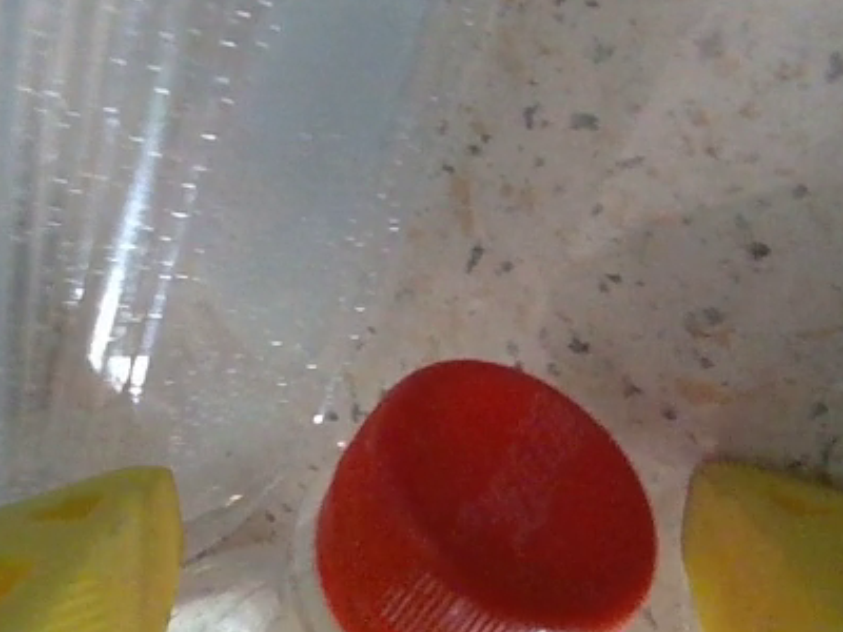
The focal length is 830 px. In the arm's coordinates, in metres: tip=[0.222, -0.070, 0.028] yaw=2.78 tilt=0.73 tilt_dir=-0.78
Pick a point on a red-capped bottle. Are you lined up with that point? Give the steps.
Red-capped bottle: pixel (483, 527)
Going straight down, the gripper lands at: (430, 506)
Error right in the image ≈ 0.015 m
Error up in the image ≈ 0.008 m (measured parallel to the ground, though from here the point appears below the landing spot)
Image right, in the arm's axes = (cos(yaw), sin(yaw)) = (cos(2.78), sin(2.78)) = (-0.935, 0.354)
Image up, in the arm's axes = (-sin(yaw), cos(yaw)) = (-0.354, -0.935)
Move = error right × image right + error up × image up = 0.015 × (-0.935, 0.354) + 0.008 × (-0.354, -0.935) = (-0.017, -0.002) m
Target = tip + move = (0.222, -0.070) + (-0.017, -0.002) = (0.205, -0.072) m
Distance to move = √((-0.017)² + (-0.002)²) = 0.017 m
Lined up (within 0.02 m)? 0.017 < 0.02, so yes
